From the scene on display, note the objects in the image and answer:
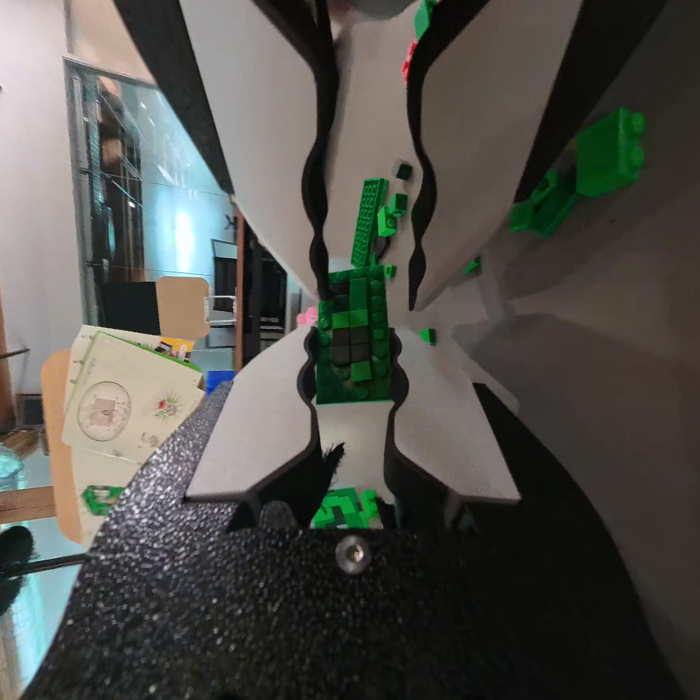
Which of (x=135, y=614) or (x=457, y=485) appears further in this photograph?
(x=457, y=485)

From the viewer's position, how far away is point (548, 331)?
95 millimetres

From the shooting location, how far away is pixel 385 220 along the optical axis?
188 millimetres

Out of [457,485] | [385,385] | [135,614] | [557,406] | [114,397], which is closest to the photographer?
[135,614]

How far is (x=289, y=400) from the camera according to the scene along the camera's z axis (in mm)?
86

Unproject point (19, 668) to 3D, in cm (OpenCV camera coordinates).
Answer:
(-302.7, 291.7, 269.3)

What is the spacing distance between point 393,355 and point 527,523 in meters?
0.070

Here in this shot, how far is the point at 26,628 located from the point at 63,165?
4.391 metres

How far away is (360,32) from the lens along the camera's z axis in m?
0.259

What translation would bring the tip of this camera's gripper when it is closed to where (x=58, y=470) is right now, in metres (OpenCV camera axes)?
(-0.464, 0.201, 0.323)

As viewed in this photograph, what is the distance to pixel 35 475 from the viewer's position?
10.631 ft

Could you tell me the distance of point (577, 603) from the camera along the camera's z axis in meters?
0.047

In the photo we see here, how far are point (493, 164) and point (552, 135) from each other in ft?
0.040

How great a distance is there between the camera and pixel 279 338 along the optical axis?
259.0 centimetres

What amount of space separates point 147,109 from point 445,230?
4.473 metres

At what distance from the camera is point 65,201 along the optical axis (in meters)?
2.943

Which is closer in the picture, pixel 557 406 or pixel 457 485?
pixel 457 485

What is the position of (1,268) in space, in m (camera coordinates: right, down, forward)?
(-3.403, -0.792, 2.869)

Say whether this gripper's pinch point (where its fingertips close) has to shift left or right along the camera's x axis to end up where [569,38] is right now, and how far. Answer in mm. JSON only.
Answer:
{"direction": "right", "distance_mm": 39}

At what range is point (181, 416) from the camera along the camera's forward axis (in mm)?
405

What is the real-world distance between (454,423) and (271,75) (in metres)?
0.092

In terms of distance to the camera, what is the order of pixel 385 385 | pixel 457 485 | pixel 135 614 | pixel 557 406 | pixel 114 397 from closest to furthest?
pixel 135 614 < pixel 457 485 < pixel 557 406 < pixel 385 385 < pixel 114 397

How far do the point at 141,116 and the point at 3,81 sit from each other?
3.371 feet

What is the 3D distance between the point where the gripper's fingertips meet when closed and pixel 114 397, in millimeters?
447

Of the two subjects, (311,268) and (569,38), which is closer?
(569,38)

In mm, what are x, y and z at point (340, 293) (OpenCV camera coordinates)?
(-4, -26, 133)

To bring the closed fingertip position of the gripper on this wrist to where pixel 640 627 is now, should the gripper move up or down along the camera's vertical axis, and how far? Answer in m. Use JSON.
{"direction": "down", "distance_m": 0.052}
